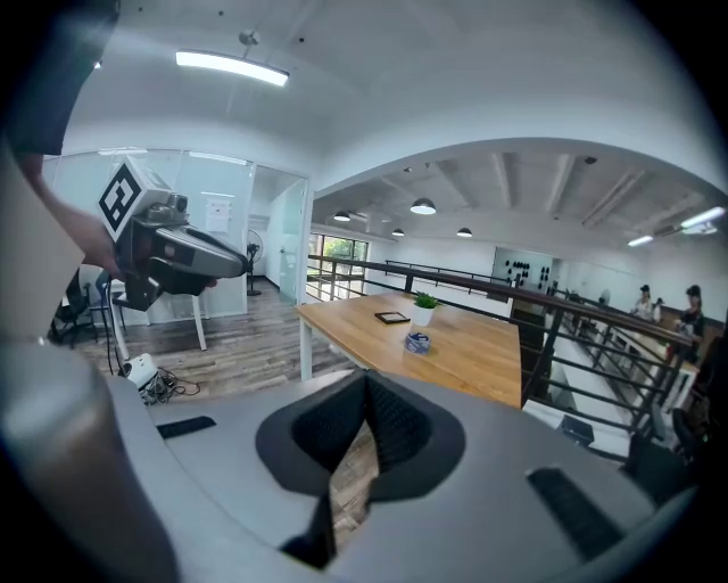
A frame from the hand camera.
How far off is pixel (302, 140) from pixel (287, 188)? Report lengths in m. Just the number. 1.23
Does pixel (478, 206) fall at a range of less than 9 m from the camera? Yep
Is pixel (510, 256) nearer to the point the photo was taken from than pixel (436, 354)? Nope
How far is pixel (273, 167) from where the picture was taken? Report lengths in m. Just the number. 2.17
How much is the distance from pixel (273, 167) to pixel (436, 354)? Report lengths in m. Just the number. 3.15
